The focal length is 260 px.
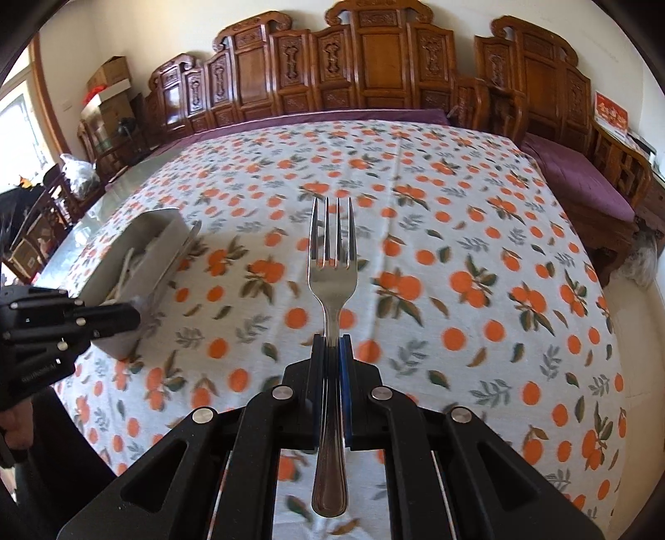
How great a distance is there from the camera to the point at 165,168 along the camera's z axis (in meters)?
0.61

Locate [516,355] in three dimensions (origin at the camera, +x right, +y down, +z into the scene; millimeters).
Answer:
(159, 64, 171)

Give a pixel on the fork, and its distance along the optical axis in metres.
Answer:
(332, 266), 0.151 metres

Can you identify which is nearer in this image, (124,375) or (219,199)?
(124,375)

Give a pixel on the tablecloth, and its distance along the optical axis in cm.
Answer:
[457,232], 27.0 cm

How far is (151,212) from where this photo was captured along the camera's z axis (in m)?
0.31

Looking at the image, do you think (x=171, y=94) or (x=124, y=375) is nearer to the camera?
(x=124, y=375)

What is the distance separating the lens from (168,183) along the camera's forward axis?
1.671 ft

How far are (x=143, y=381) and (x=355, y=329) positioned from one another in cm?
22.4

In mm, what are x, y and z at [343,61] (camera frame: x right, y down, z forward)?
(62, -1062, 904)

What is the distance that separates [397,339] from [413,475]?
0.16 m

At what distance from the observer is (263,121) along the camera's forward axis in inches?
44.04

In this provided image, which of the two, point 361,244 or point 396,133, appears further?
point 396,133

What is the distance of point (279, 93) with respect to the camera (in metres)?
1.09

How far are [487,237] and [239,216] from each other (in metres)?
0.33

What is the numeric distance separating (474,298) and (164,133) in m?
2.15

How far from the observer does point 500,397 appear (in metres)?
0.15

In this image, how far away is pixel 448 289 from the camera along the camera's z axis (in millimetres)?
224

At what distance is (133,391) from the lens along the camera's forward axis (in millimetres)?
190
